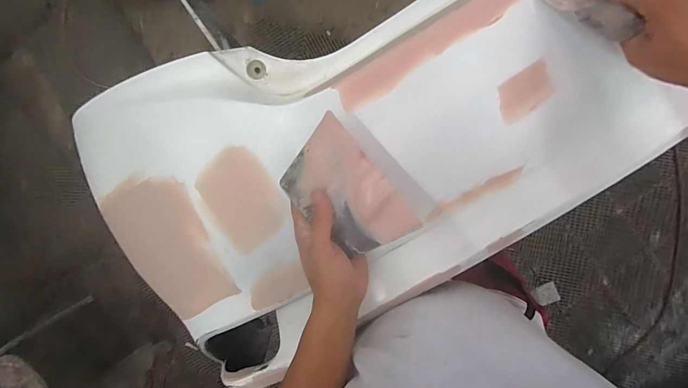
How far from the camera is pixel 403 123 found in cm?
43.8

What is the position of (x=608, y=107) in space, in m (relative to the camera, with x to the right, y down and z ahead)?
(0.310, -0.101, 0.441)

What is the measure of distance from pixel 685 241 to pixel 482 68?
1.604 meters

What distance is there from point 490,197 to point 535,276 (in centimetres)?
119.9

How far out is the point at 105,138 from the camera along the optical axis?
1.859 feet

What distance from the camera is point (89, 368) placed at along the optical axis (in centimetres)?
148.9

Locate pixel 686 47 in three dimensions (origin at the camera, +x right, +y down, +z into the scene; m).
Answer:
(0.301, -0.129, 0.331)

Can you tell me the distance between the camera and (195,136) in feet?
1.615

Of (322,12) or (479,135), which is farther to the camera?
(322,12)

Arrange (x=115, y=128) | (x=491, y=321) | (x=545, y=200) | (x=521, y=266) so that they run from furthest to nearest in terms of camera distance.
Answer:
(x=521, y=266) → (x=115, y=128) → (x=545, y=200) → (x=491, y=321)

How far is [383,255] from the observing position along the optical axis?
0.476 metres

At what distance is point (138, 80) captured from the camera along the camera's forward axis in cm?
51.3

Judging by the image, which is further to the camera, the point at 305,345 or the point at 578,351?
the point at 578,351

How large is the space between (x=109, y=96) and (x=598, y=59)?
2.068 feet

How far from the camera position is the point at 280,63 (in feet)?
1.661

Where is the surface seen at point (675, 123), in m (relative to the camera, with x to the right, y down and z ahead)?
(0.397, -0.085, 0.450)

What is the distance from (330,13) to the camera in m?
1.468

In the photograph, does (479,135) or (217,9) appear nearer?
(479,135)

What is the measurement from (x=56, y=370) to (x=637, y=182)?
232.7cm

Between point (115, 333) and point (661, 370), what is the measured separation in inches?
85.50

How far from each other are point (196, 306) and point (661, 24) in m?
0.630

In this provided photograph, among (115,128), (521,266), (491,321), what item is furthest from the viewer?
(521,266)

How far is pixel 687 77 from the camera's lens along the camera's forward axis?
13.40 inches
